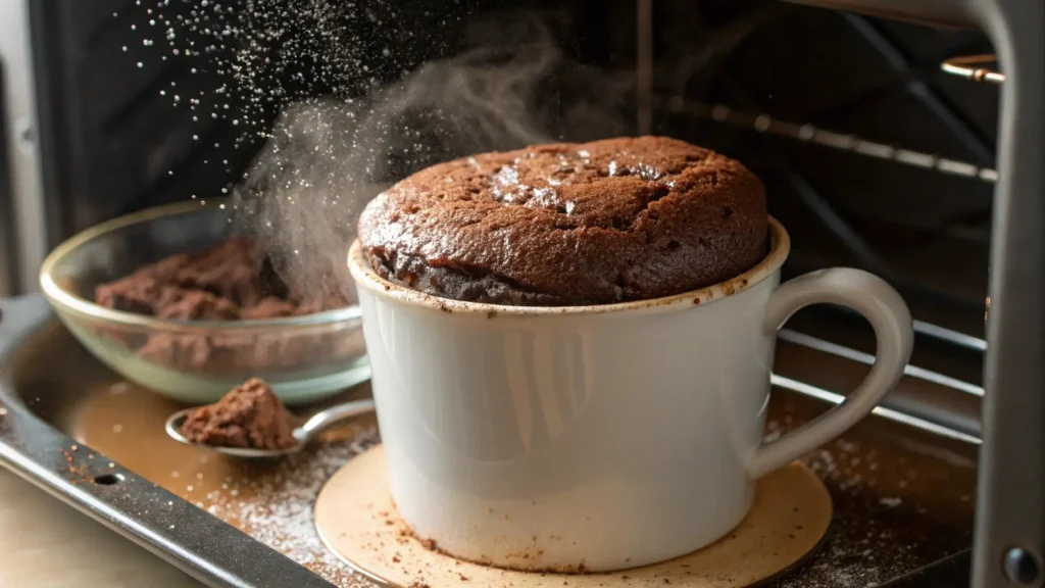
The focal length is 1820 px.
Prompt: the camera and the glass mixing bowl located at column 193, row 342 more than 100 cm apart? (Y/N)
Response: N

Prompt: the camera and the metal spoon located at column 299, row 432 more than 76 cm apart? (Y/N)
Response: N

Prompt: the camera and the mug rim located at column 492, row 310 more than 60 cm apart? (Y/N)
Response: N

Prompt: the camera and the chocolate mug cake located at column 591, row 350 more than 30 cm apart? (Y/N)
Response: Y

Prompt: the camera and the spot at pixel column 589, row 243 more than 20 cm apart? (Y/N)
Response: Y

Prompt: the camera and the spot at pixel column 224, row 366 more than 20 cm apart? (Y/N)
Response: Y

